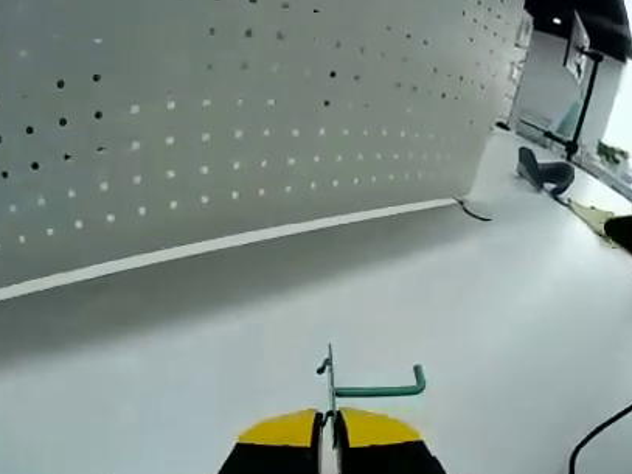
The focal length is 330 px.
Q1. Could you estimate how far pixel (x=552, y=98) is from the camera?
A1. 362.8 cm.

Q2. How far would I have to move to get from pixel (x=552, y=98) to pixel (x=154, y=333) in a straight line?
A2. 541.6 cm.

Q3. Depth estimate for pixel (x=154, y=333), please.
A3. 19.6 cm.

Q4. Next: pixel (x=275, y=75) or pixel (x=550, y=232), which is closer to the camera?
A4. Pixel (x=275, y=75).

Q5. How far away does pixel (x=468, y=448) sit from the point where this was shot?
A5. 15.3 cm.

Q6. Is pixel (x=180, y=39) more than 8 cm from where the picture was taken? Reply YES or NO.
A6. YES.

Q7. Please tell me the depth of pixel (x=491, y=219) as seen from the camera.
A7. 44.5 cm.

